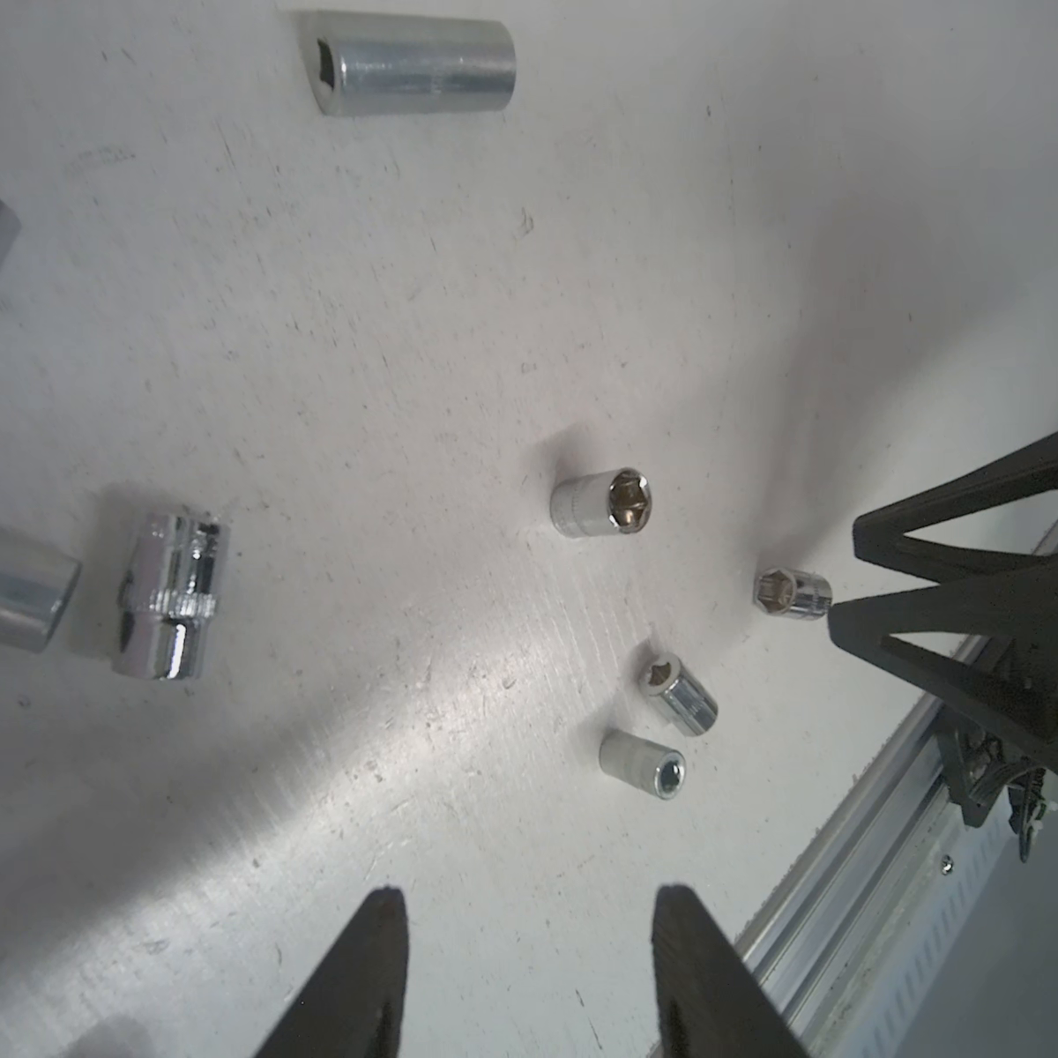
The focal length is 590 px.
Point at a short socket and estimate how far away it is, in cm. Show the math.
Pixel: (601, 504)
Opposite edges: (550, 505), (651, 499)
Apparent span = sqrt((651 - 550)^2 + (505 - 499)^2) = 101 px
Physical span: about 2.7 cm
Distance = focal length * physical span / apparent span = 590 * 2.7 / 101 = 15.8 cm
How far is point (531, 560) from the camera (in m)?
0.167
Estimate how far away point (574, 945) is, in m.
0.180
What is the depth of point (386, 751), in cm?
14.6
